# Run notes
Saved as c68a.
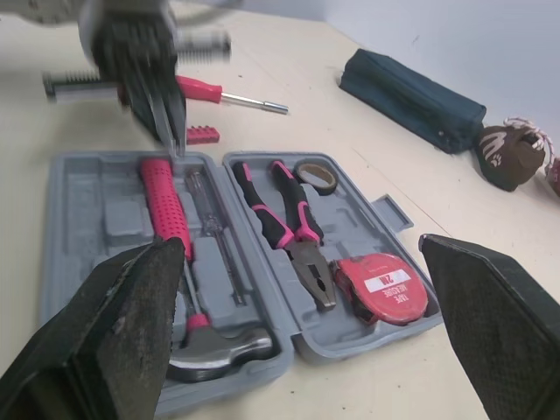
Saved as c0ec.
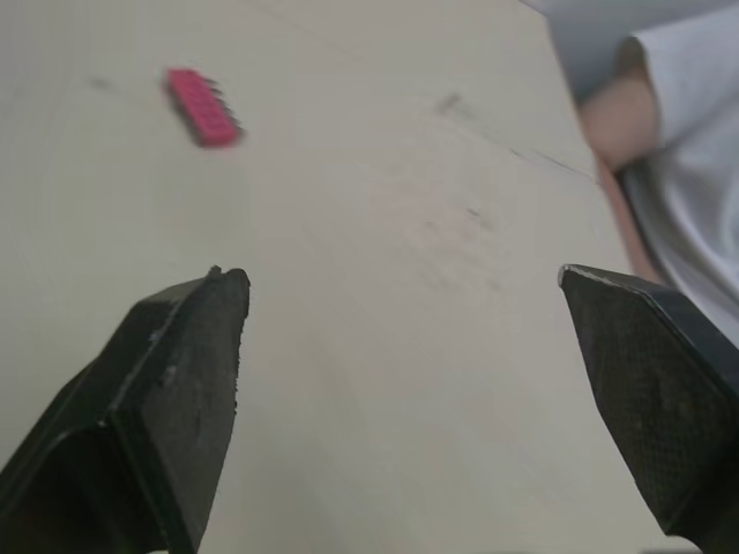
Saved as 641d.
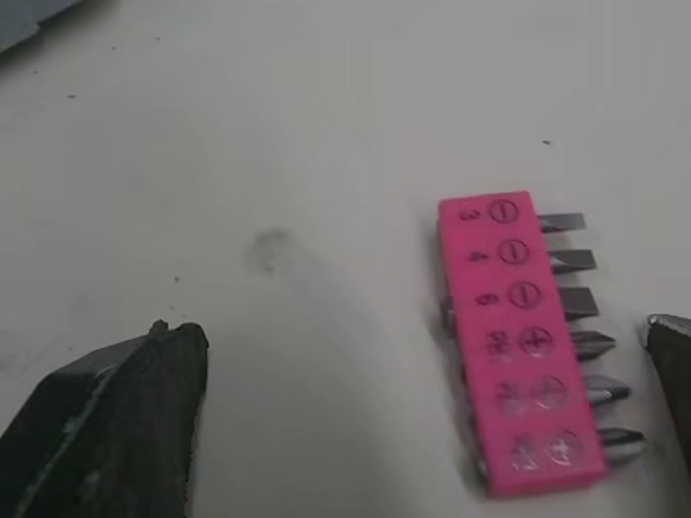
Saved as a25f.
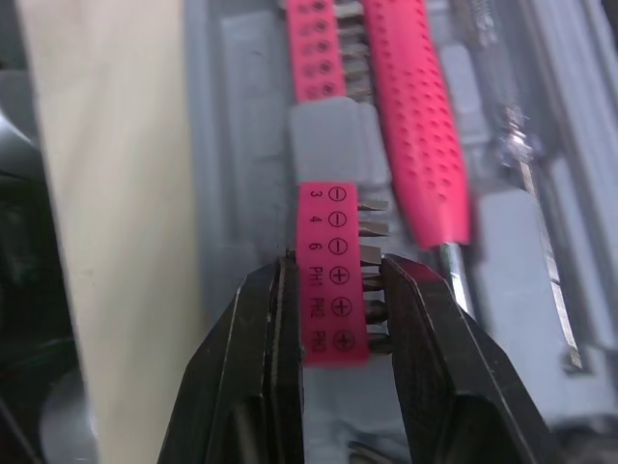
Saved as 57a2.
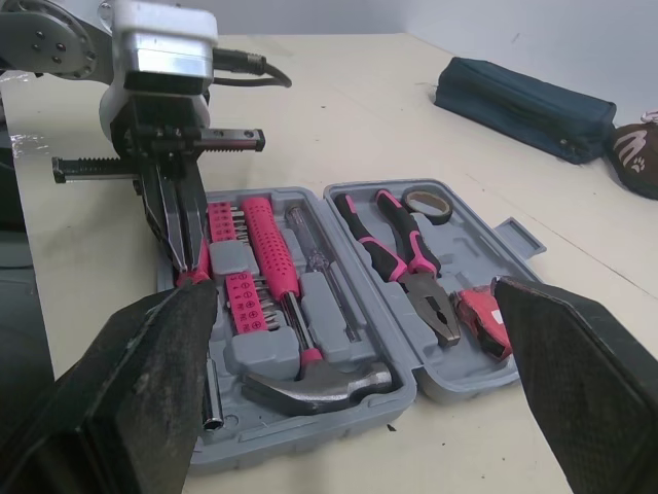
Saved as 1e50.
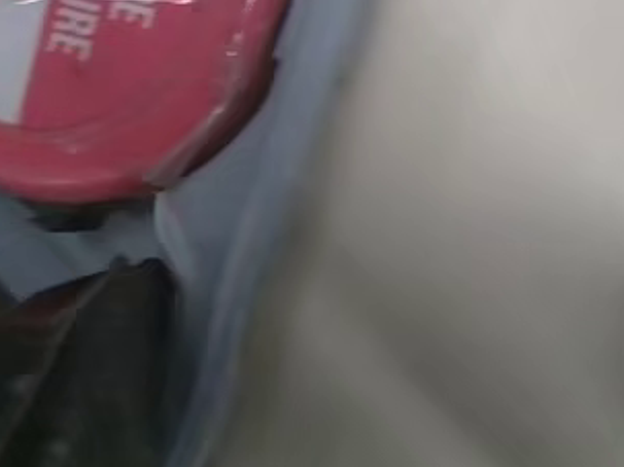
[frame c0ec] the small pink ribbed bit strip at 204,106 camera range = 23.0 cm
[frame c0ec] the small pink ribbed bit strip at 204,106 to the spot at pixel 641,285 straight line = 22.2 cm
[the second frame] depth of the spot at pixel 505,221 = 31.2 cm
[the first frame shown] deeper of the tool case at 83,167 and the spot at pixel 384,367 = The tool case at 83,167
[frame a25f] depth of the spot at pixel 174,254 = 12.0 cm
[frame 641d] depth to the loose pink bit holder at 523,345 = 9.1 cm
